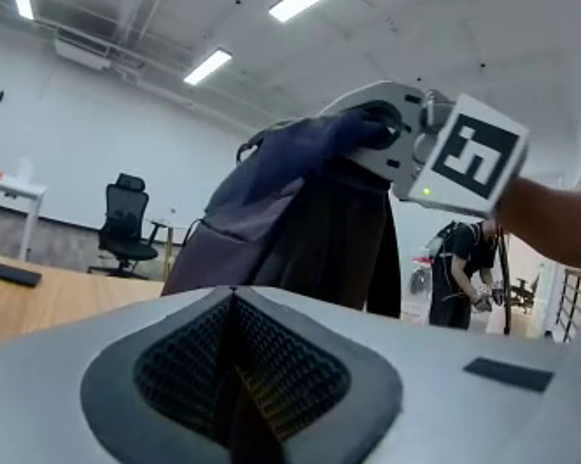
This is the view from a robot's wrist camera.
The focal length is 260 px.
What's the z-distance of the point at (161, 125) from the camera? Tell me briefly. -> 14.0 ft or so.
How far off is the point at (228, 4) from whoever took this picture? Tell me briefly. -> Looks like 8.5 ft.
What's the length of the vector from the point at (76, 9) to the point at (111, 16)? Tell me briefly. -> It's about 1.9 ft.
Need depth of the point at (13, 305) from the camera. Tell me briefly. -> I'd say 1.3 ft.
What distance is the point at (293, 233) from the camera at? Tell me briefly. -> It's roughly 0.8 ft from the lens.
